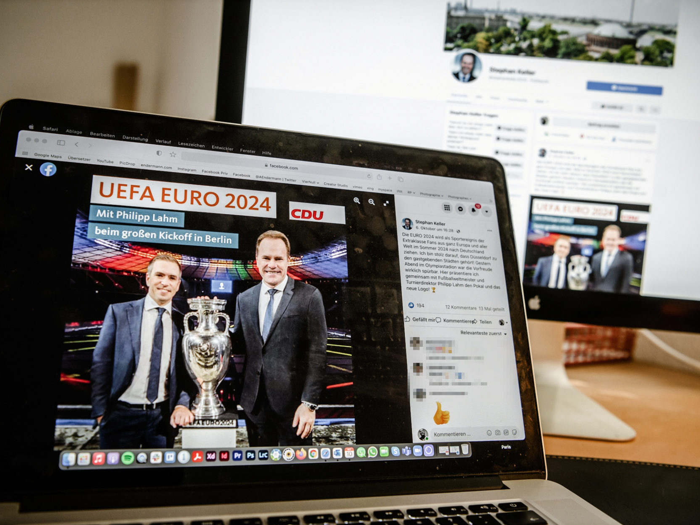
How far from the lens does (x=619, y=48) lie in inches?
23.3

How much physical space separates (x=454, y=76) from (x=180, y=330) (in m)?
0.47

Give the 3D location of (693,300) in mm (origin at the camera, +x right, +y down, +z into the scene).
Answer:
(447, 49, 589)

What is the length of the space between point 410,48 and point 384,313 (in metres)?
0.38

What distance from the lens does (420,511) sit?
297mm

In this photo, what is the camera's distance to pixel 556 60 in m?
0.59

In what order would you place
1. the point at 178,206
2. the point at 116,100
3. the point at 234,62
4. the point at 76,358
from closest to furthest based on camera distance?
the point at 76,358, the point at 178,206, the point at 234,62, the point at 116,100

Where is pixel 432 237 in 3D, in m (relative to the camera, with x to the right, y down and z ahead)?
(0.08, -0.02, 0.42)

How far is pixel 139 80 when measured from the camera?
0.95 m

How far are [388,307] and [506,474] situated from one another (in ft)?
0.55

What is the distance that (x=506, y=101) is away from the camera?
584 mm

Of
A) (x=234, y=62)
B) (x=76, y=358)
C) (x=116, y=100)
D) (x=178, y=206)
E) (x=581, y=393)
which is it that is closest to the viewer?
(x=76, y=358)

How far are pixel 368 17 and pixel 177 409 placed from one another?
520mm

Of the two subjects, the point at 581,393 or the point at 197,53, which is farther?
the point at 197,53

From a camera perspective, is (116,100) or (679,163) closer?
(679,163)

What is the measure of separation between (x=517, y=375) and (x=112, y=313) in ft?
1.14

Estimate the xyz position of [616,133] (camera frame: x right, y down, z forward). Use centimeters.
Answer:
(35, -17, 59)

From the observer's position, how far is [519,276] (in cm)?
44

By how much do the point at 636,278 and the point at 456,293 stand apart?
1.08 feet

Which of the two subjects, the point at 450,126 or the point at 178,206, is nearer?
the point at 178,206

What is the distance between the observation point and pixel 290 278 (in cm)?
36

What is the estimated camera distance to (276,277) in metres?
0.36

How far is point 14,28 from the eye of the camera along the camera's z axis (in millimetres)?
817
